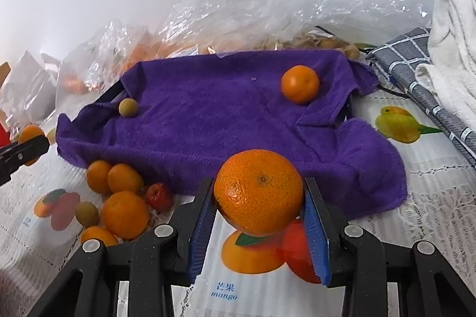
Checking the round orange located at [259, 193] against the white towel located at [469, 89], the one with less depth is the round orange.
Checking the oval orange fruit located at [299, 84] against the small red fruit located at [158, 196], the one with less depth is the small red fruit.
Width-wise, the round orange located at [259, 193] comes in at 3.8 cm.
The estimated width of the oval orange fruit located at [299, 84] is 4.2 cm.
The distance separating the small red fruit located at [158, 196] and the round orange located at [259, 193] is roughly 11.8 cm.
